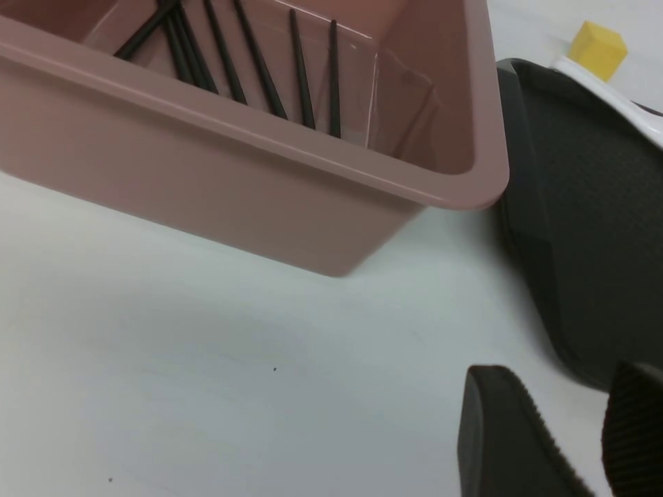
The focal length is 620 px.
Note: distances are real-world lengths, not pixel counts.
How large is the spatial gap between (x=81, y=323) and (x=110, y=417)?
0.040 m

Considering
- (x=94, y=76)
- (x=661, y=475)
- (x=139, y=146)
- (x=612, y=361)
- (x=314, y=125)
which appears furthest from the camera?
(x=314, y=125)

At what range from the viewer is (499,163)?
0.759ft

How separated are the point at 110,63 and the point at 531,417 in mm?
159

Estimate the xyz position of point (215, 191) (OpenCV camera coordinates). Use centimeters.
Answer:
(-4.5, -2.2, 24.2)

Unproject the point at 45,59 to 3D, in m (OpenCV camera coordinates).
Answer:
(-0.083, -0.055, 0.182)

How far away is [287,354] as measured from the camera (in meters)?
0.257

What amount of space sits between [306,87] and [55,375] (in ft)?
0.765

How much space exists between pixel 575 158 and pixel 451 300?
0.179 m

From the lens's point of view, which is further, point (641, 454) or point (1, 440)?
point (1, 440)

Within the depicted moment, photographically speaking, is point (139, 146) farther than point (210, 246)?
No

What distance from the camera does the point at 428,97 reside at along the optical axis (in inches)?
12.18

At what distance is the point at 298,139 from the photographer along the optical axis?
0.653 ft

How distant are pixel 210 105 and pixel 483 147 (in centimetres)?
10.3

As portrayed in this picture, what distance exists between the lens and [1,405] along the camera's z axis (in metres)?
0.201

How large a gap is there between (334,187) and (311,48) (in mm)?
222

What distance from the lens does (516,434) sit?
0.287 feet

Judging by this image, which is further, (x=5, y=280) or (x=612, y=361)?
(x=612, y=361)

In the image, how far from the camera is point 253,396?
0.238 meters

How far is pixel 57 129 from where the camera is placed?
0.736ft

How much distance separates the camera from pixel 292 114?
0.362m

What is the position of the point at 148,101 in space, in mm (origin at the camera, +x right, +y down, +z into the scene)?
(-55, -44, 189)

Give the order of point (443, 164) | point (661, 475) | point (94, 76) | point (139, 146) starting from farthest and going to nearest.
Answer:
1. point (443, 164)
2. point (139, 146)
3. point (94, 76)
4. point (661, 475)
